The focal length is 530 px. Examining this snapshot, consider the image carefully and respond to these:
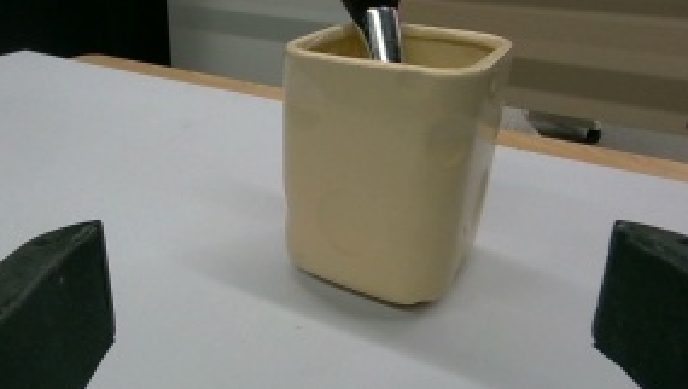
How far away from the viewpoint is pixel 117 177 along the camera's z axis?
34.4 cm

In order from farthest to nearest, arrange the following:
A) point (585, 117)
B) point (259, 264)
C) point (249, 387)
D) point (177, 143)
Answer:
1. point (585, 117)
2. point (177, 143)
3. point (259, 264)
4. point (249, 387)

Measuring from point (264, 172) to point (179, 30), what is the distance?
1.67 m

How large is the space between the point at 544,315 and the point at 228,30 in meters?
1.69

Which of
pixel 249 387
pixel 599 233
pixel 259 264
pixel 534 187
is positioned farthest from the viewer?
pixel 534 187

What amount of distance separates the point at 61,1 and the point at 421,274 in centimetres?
144.3

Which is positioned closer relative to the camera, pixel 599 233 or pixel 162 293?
pixel 162 293

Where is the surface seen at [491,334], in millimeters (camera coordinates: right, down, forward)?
(62, 60, 227)

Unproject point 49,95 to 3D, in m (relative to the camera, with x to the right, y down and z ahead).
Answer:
(-0.289, -0.097, 0.495)

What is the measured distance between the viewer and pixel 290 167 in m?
0.23

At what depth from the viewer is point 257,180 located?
348mm

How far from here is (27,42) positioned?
1.26m

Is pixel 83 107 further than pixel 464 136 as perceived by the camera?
Yes

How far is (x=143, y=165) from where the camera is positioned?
0.36m

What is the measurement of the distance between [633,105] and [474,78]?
130.6 centimetres

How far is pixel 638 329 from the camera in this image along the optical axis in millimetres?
76

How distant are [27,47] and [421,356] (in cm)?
140.9

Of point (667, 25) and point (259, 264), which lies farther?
point (667, 25)

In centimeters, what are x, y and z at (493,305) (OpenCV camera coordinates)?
(6.8, 5.1, 24.4)

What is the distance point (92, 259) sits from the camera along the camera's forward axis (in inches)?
3.21

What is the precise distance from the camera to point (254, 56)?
1.73 metres

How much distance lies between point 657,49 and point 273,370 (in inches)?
52.05

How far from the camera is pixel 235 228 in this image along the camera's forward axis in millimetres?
293
